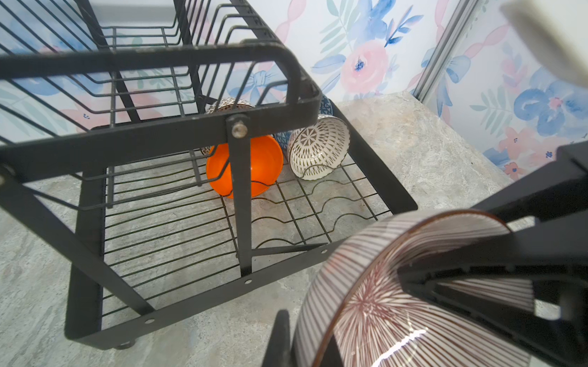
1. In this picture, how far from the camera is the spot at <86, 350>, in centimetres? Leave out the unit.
25.4
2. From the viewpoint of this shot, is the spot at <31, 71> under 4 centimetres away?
No.
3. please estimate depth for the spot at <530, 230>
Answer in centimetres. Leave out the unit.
8.8
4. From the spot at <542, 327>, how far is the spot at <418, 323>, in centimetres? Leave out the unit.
4.9
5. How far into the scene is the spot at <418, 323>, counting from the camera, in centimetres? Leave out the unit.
12.3
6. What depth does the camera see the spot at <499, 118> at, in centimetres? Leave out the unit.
56.0
